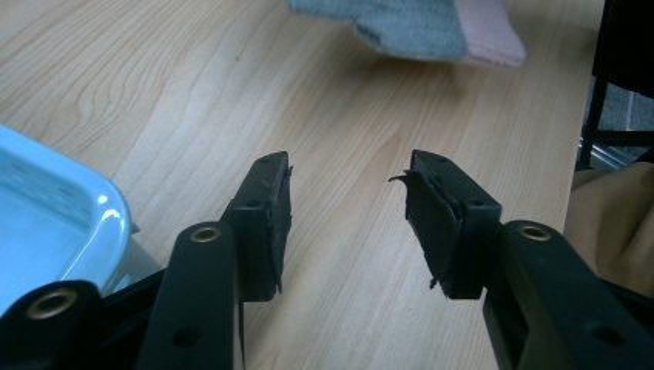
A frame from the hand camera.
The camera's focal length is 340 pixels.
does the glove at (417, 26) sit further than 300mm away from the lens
nope
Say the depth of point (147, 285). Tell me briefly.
Estimated at 70mm.
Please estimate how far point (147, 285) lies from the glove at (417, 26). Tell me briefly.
169mm or so.
